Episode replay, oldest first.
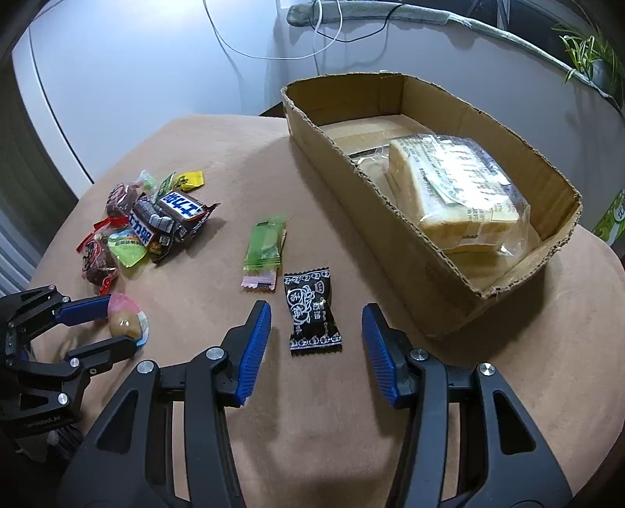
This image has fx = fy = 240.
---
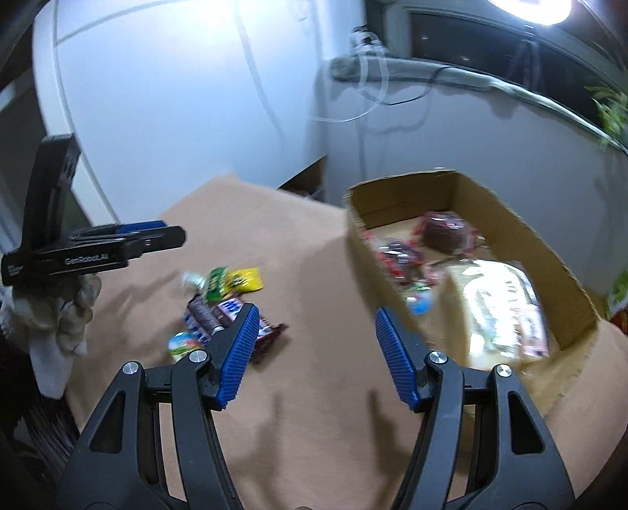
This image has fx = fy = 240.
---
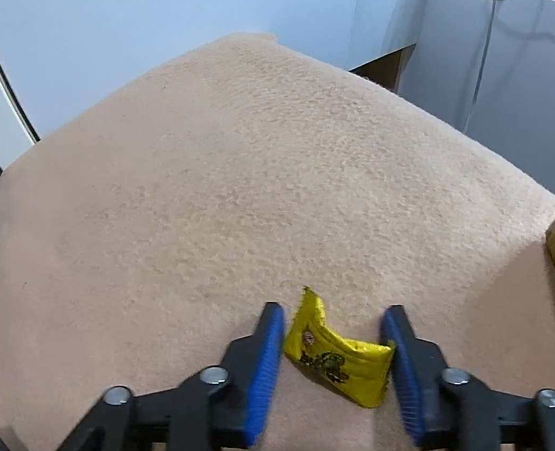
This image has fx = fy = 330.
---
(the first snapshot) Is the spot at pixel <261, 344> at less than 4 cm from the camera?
No
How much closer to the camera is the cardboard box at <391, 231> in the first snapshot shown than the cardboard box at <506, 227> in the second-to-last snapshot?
9.8 cm
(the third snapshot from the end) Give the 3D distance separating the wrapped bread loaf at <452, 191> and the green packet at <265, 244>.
12.8 cm
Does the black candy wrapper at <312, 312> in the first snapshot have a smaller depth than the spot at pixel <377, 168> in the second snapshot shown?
Yes
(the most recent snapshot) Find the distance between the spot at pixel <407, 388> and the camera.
7.6 cm
